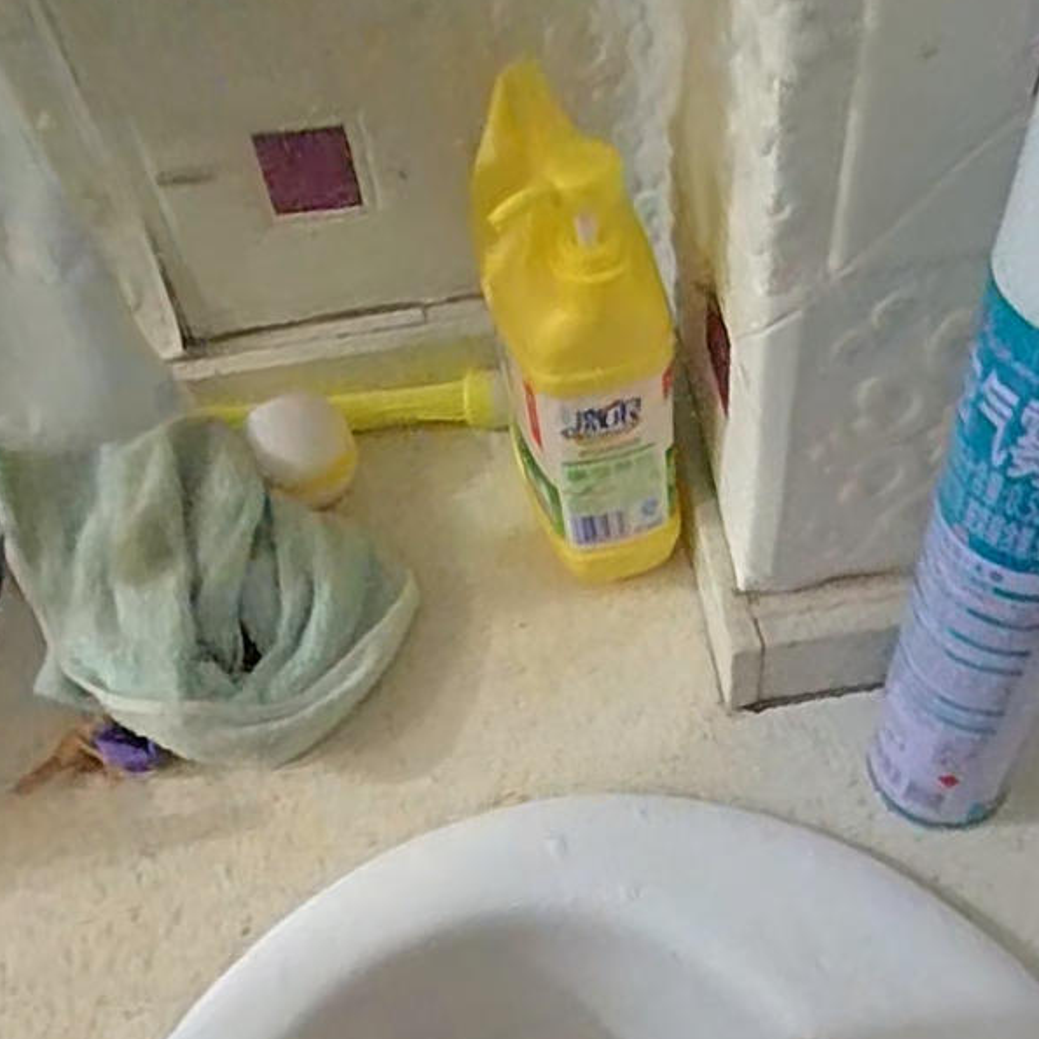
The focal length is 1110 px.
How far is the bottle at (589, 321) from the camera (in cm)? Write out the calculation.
Opposite edges: (527, 61), (632, 577)
True span ~ 24.0 cm
Span in pixels = sqrt((632 - 527)**2 + (577 - 61)**2) = 527 px
Distance = focal length * true span / span in pixels = 1110 * 24.0 / 527 = 50.6 cm
